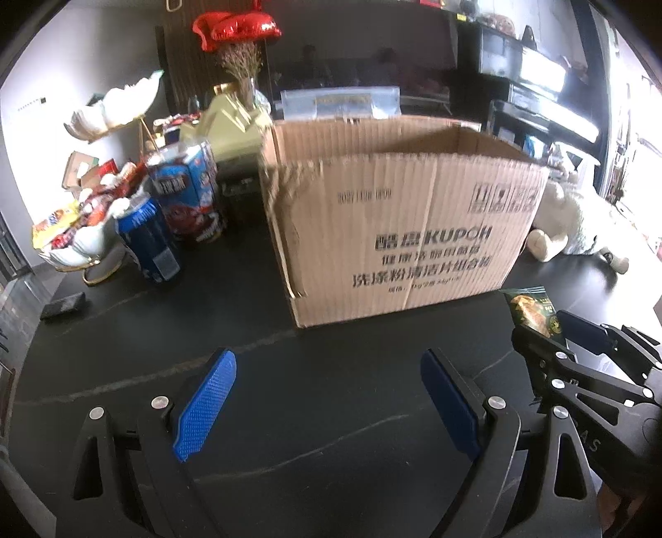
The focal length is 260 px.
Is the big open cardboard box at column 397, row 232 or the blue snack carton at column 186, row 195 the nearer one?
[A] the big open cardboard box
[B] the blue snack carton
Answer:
A
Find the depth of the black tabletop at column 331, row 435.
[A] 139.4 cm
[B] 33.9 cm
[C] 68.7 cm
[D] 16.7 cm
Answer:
D
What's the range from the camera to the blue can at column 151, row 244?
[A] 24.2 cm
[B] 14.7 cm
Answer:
A
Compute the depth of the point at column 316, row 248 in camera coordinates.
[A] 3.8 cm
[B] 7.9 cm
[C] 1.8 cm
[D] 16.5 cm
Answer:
D
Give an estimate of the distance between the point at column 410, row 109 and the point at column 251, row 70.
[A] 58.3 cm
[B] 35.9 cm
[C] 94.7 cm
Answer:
C
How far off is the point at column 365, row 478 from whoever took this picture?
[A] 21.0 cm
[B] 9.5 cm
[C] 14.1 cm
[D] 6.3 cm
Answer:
C
